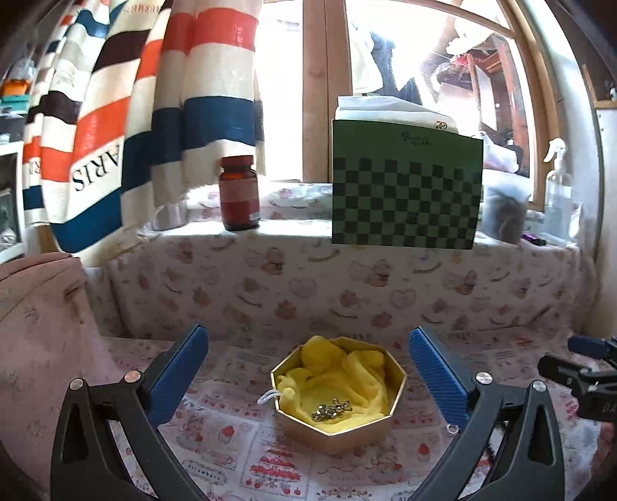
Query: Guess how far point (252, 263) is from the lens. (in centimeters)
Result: 30.3 centimeters
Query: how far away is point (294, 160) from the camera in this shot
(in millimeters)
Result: 412 millimeters
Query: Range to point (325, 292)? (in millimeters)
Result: 304 millimeters
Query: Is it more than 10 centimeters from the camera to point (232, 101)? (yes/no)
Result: yes
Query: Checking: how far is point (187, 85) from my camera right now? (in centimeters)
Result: 19.7 centimeters
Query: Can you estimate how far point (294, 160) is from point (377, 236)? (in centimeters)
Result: 25.0 centimeters
